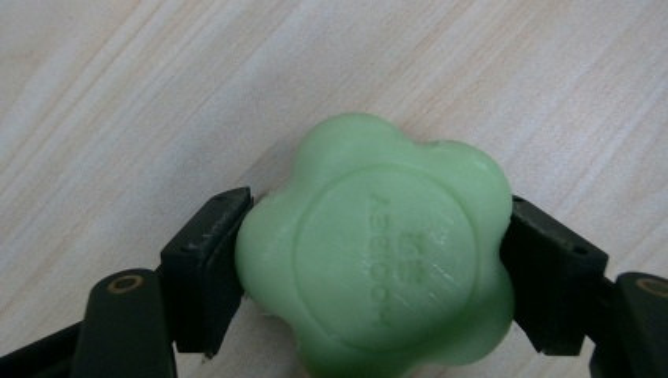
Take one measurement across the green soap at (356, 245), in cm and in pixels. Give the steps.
Actual span ≈ 5.4 cm
Endpoints: (237, 245), (498, 245)
Span in pixels = 498 - 237 = 261 px
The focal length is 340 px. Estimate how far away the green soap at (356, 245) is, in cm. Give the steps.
Distance = focal length × actual span / span in pixels = 340 × 5.4 / 261 = 7.0 cm
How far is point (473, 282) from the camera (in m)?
0.069
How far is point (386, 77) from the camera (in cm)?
10.7
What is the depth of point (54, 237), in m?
0.107
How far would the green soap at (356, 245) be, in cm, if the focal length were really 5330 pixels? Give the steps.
Distance = focal length × actual span / span in pixels = 5330 × 5.4 / 261 = 110.3 cm
